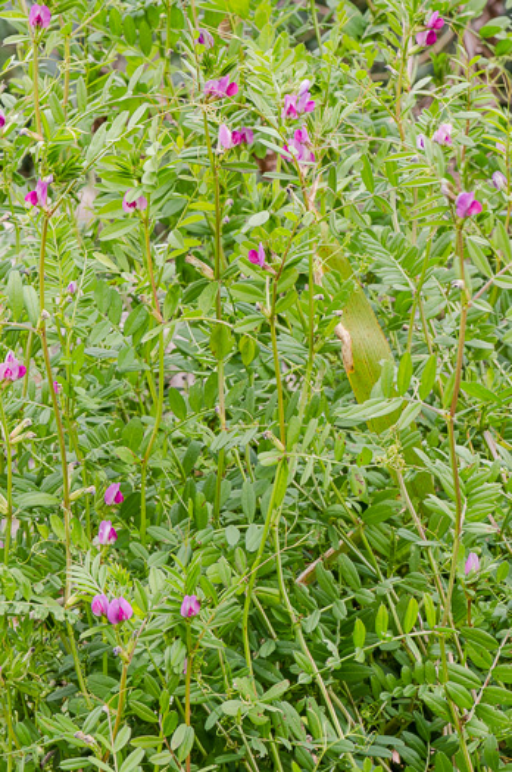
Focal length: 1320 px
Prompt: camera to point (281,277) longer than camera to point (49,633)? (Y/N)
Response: N

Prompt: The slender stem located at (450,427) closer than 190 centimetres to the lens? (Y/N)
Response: Y

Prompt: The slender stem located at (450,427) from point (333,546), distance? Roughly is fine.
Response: approx. 22 centimetres

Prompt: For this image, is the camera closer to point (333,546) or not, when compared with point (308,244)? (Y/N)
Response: N

